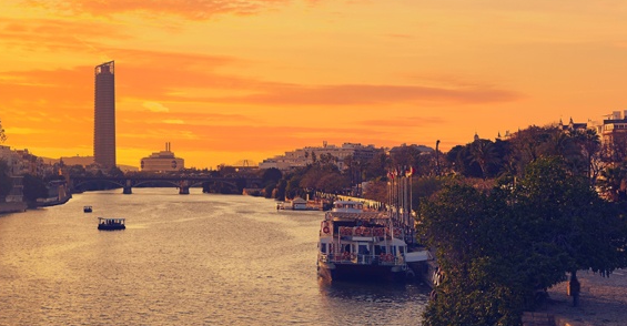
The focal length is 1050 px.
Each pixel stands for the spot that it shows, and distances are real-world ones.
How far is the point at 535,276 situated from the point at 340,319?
22.1 metres

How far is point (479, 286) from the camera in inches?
1874

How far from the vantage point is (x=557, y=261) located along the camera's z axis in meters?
48.9

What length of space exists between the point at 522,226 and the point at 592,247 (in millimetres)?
4401

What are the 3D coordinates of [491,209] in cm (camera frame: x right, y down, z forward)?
(878, 231, 5150)

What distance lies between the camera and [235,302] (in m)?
76.7

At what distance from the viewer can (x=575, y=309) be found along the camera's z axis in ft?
162

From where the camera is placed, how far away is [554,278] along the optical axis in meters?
49.1

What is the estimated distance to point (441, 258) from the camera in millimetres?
51602

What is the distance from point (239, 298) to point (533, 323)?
36.4 m

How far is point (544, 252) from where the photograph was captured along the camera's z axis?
5097 centimetres

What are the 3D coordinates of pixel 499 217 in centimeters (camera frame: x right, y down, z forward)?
(917, 273, 5114)

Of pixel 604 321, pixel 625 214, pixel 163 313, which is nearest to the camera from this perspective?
pixel 604 321

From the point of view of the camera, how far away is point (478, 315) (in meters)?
46.8

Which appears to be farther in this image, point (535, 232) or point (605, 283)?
point (605, 283)

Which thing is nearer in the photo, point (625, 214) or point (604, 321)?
point (604, 321)

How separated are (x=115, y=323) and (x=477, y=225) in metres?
27.1

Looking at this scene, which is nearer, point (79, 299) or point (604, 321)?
point (604, 321)

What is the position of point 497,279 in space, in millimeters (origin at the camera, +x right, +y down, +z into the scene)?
(8337, 5332, 47151)

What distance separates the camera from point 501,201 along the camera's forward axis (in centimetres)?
5237

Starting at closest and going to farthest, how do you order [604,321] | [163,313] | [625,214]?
[604,321] → [625,214] → [163,313]

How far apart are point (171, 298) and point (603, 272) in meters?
36.1

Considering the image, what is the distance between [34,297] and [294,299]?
63.7 ft
